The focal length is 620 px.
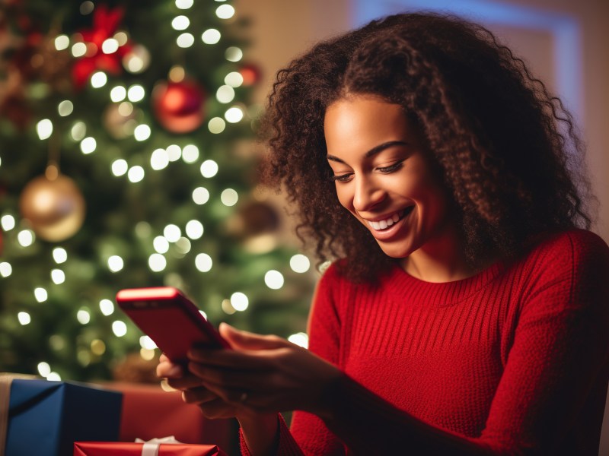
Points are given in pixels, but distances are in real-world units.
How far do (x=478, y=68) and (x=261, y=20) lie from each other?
7.42ft

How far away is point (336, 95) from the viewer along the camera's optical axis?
982 millimetres

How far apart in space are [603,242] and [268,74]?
2.28 m

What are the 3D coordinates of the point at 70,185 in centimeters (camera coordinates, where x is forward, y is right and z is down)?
(217, -82, -15)

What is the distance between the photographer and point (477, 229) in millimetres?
973

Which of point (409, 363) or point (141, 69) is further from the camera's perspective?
point (141, 69)

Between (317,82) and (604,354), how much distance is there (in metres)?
0.60

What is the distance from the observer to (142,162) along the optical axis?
7.68 feet

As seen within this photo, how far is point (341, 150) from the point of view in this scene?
0.94 meters

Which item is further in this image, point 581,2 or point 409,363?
point 581,2

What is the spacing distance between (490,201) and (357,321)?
376mm

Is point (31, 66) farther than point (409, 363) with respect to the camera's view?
Yes

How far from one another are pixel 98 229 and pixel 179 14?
0.91m

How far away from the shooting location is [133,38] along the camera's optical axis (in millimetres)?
2471

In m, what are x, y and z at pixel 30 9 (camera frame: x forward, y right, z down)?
(2.51, -1.10, -0.88)

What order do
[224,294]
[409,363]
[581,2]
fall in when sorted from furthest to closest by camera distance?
[581,2]
[224,294]
[409,363]

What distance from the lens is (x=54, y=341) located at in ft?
8.21

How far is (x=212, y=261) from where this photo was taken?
235cm

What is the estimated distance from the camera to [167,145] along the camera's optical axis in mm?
2355

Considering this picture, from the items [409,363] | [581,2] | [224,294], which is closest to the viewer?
[409,363]

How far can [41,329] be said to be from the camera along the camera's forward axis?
2447 millimetres

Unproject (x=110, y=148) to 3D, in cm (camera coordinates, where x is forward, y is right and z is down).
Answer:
(238, -74, -30)

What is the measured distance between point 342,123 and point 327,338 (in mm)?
449
